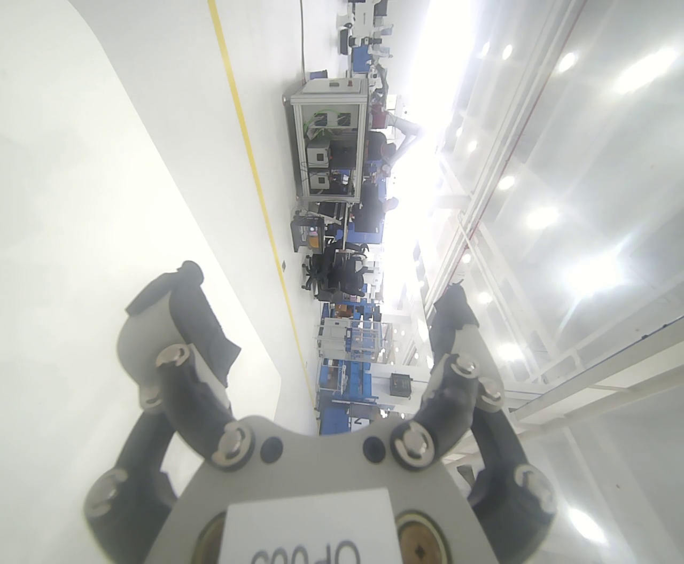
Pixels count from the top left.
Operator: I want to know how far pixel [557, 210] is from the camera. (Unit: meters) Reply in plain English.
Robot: Approximately 4.02 m.
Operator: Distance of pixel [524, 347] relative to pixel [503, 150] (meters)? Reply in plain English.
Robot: 4.03 m or so.
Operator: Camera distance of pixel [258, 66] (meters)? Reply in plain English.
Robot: It's 2.02 m away.
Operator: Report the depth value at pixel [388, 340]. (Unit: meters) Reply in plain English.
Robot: Pixel [388, 340] sits about 7.15 m away.
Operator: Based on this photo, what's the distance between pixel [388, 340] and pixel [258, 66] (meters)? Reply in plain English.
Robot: Approximately 6.72 m.
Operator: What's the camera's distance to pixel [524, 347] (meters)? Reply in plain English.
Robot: Approximately 4.85 m.
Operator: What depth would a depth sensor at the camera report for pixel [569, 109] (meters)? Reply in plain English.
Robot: The depth is 3.81 m.
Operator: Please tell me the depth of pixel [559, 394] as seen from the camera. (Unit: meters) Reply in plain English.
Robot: I'd say 4.14 m.
